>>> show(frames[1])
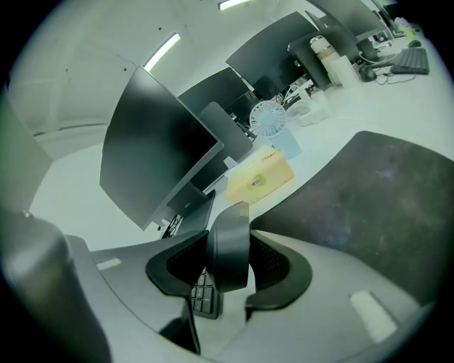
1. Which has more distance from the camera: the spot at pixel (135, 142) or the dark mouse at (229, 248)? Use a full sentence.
Seen from the camera, of the dark mouse at (229, 248) and the spot at pixel (135, 142) the further one is the spot at pixel (135, 142).
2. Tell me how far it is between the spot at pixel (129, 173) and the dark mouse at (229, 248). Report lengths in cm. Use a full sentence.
The distance of the spot at pixel (129, 173) from the dark mouse at (229, 248) is about 37.8 cm.
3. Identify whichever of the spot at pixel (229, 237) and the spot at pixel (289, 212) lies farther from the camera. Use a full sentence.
In terms of distance to the camera, between the spot at pixel (229, 237) and the spot at pixel (289, 212) the larger belongs to the spot at pixel (289, 212).
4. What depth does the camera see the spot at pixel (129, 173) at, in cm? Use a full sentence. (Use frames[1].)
As far as I can tell, the spot at pixel (129, 173) is 26.8 cm from the camera.
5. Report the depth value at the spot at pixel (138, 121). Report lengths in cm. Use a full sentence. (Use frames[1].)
As far as I can tell, the spot at pixel (138, 121) is 20.0 cm from the camera.
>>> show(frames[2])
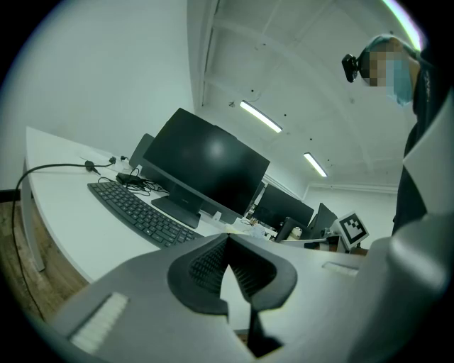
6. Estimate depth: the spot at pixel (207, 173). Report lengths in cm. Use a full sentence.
From the lens, the spot at pixel (207, 173) is about 45.5 cm away.
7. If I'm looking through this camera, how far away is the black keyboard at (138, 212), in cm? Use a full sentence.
The distance between the lens and the black keyboard at (138, 212) is 24.1 cm.
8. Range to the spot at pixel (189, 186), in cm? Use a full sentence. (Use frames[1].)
Along the camera's viewing axis, the spot at pixel (189, 186) is 35.6 cm out.
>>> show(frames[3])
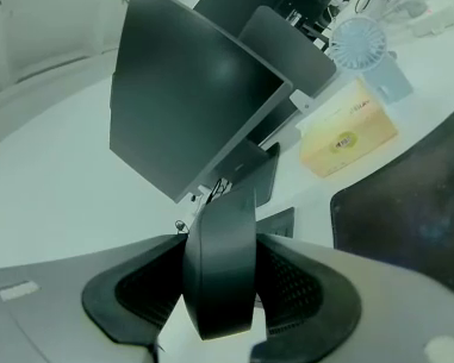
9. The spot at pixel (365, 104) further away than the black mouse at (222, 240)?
yes
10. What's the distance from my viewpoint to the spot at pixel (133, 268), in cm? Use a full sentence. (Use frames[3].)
Seen from the camera, the spot at pixel (133, 268) lies at a depth of 6.7 cm.
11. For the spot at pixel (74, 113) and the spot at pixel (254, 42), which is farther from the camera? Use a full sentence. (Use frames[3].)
Comparing the spot at pixel (254, 42) and the spot at pixel (74, 113), the more distant object is the spot at pixel (74, 113).
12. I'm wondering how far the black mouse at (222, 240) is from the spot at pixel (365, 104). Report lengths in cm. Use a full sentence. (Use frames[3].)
The black mouse at (222, 240) lies at a distance from the spot at pixel (365, 104) of about 20.5 cm.
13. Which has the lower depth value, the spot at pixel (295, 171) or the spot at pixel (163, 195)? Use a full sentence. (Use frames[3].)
Between the spot at pixel (163, 195) and the spot at pixel (295, 171), the nearer to the camera turns out to be the spot at pixel (295, 171).
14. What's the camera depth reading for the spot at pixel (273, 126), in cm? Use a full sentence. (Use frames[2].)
Looking through the camera, the spot at pixel (273, 126) is about 233.2 cm away.
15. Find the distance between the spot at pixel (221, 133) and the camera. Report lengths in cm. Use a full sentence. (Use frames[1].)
From the lens, the spot at pixel (221, 133) is about 38.3 cm away.
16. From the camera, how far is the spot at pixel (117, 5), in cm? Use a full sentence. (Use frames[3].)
The distance from the camera to the spot at pixel (117, 5) is 173.3 cm.
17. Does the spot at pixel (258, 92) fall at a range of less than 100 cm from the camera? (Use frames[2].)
no
